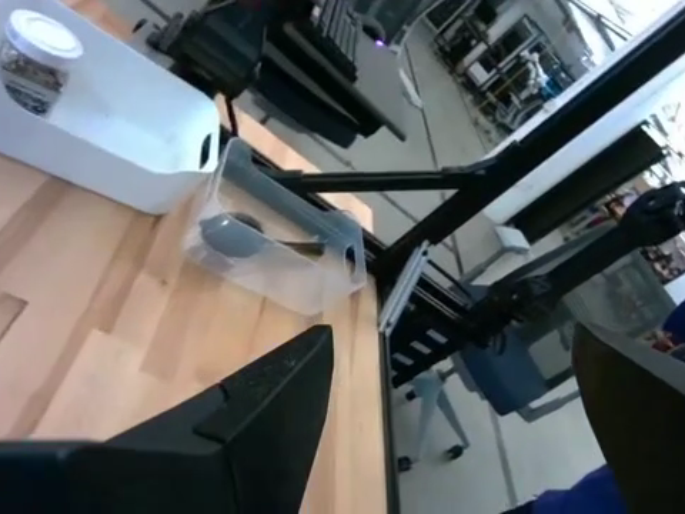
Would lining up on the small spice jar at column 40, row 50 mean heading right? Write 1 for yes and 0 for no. 0
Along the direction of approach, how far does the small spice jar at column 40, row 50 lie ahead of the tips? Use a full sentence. In the pointing direction, the distance still to close between the jaws and the small spice jar at column 40, row 50 is 0.272 meters.
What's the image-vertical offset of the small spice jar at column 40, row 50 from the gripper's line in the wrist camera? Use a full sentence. In the gripper frame, the small spice jar at column 40, row 50's up/down displacement from the approach line is 0.086 meters up.
